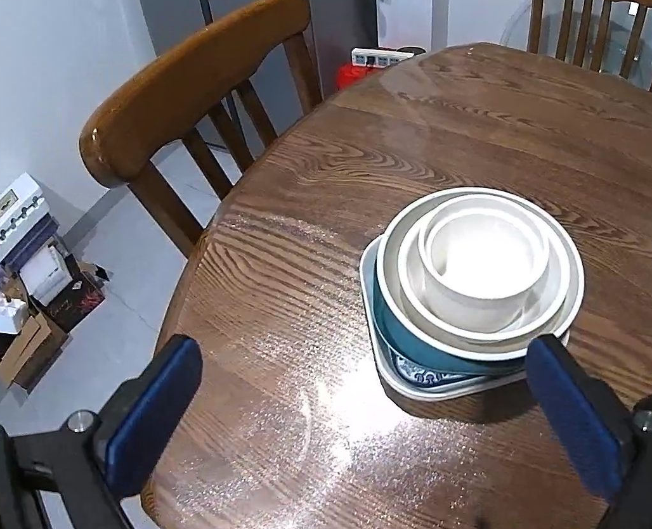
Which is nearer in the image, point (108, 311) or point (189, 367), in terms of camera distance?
point (189, 367)

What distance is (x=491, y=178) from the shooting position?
38.2 cm

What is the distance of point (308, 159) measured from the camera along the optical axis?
1.430ft

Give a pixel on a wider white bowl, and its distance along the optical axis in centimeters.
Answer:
(560, 298), 20.9 centimeters

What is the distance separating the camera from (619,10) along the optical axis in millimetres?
811

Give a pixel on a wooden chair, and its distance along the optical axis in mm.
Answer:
(195,85), 434 mm

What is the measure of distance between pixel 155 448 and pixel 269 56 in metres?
1.321

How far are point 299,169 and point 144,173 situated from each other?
0.172 metres

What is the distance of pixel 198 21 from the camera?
47.40 inches

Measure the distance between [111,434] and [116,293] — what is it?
4.929ft

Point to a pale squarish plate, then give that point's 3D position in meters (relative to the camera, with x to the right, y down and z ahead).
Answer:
(430, 393), at (0.069, 0.089, 0.249)

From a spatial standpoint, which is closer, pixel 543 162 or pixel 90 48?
pixel 543 162

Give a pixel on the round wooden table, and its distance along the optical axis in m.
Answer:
(557, 143), 0.404 m

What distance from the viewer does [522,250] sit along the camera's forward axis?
22.9 centimetres

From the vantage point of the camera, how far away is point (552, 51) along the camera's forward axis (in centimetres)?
103.2

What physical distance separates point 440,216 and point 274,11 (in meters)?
0.450

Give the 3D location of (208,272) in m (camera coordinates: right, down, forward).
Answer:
(-0.111, 0.009, 0.356)

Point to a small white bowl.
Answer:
(484, 265)

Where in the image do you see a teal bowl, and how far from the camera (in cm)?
(399, 330), 24.1 cm

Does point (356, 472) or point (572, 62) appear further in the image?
point (572, 62)

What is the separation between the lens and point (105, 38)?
1.260m

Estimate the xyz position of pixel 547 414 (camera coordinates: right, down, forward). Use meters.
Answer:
(0.060, 0.043, 0.090)

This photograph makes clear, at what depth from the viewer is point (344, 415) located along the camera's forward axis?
262 millimetres
